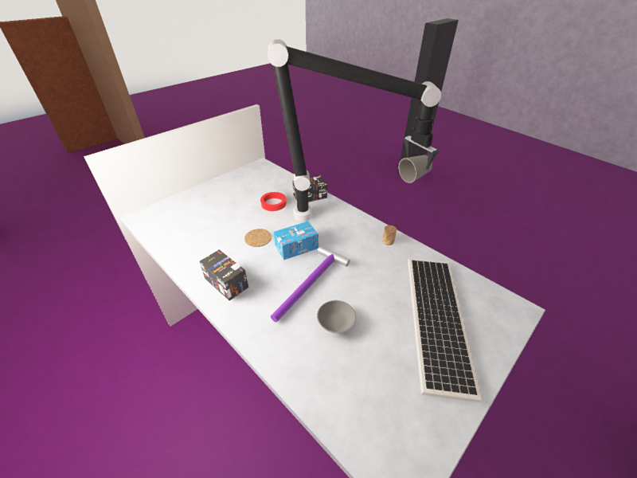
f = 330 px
> If I drew a straight line from the coaster seen at [258, 237] to the box seen at [296, 240], how long would it be?
173mm.
> Depth difference? the surface at [412, 277] vs. the surface at [465, 377].
235mm.
> Please estimate how far the cup seen at [409, 169] lies from the surface at [413, 103].
1558mm.
> What's the depth of the cup seen at [409, 169] in this frame?
1179mm.
> Which is farther away in this picture, the coaster seen at [258, 237] or the surface at [616, 354]?
The surface at [616, 354].
> The cylinder seen at [389, 235] — depth?
1105mm.
